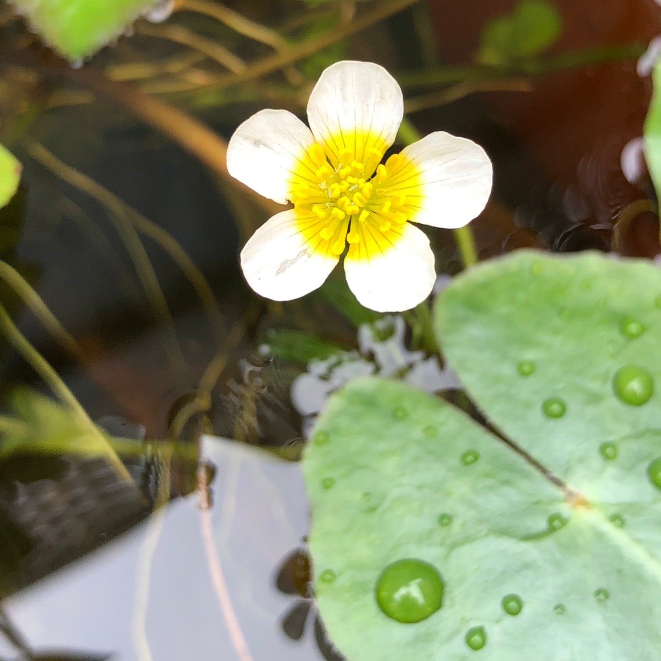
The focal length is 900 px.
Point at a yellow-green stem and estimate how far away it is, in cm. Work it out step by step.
Position in the image: (460, 232)
Edges: (402, 120), (474, 264)
Apparent size = √((474 − 402)² + (264 − 120)²) = 161 px
Physical size ≈ 1.4 cm
Depth = focal length × physical size / apparent size = 900 × 1.4 / 161 = 7.8 cm
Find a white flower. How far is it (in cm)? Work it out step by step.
Position in the image: (352, 192)
Edges: (231, 174), (487, 198)
Apparent size = √((487 − 231)² + (198 − 174)²) = 257 px
Physical size ≈ 1.7 cm
Depth = focal length × physical size / apparent size = 900 × 1.7 / 257 = 6.0 cm
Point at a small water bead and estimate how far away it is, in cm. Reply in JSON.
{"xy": [410, 590], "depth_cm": 6.2}
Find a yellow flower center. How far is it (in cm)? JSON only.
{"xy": [353, 199], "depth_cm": 6.1}
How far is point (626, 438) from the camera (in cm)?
6.4
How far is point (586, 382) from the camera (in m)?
0.07
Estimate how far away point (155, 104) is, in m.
0.08
